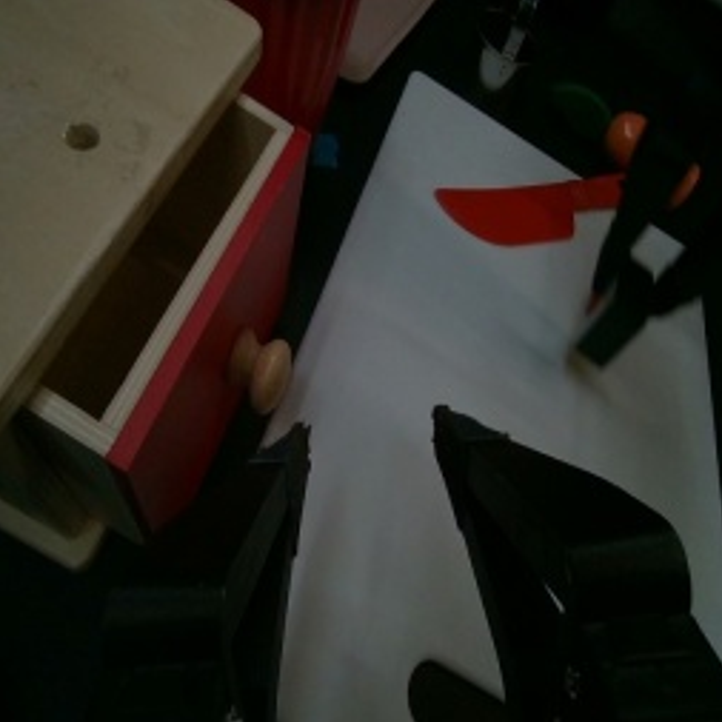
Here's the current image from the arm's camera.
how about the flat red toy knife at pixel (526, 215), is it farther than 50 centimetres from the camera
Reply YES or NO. NO
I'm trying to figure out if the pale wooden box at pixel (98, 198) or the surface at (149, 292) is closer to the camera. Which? pale wooden box at pixel (98, 198)
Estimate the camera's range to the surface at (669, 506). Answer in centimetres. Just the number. 25.9
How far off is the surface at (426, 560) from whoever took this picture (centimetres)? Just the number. 20.8
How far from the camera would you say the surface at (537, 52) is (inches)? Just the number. 16.7
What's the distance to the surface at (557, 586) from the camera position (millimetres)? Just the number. 76
